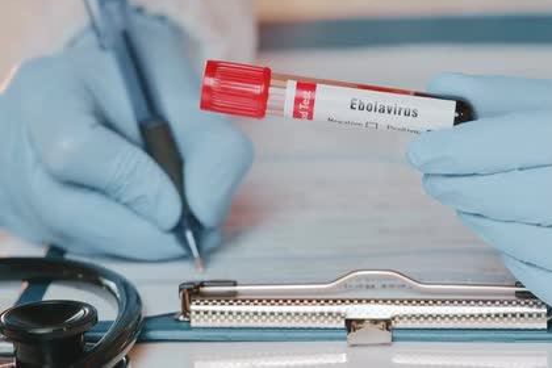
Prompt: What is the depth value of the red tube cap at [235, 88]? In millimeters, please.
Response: 432 millimeters

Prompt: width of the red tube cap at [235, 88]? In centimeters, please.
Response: 1.7 centimeters

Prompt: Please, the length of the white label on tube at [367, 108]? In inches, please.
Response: 1.7 inches

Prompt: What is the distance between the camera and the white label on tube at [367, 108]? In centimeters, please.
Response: 43.0 centimeters

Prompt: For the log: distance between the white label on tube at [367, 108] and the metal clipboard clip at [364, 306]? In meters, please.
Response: 0.054 meters

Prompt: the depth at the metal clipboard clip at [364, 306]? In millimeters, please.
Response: 440 millimeters

